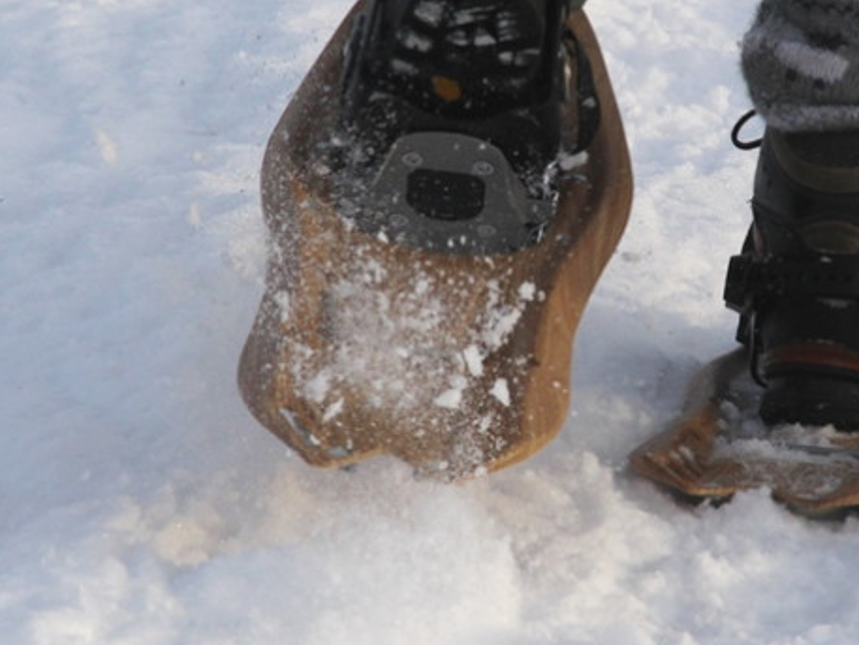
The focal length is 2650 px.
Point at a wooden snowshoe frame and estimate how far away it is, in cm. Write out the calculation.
Location: (420, 309)
Opposite edges: (239, 392), (630, 200)
Size in the image = √((630 − 239)² + (392 − 200)²) = 436 px
Actual size ≈ 23.4 cm
Depth = focal length × actual size / size in the image = 2650 × 23.4 / 436 = 142.2 cm
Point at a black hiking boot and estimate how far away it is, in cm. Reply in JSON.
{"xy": [470, 23], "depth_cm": 135.2}
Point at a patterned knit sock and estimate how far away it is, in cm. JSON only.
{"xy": [856, 12], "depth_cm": 143.9}
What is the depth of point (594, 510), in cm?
147.6
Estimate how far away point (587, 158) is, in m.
1.491
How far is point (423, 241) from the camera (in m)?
1.408
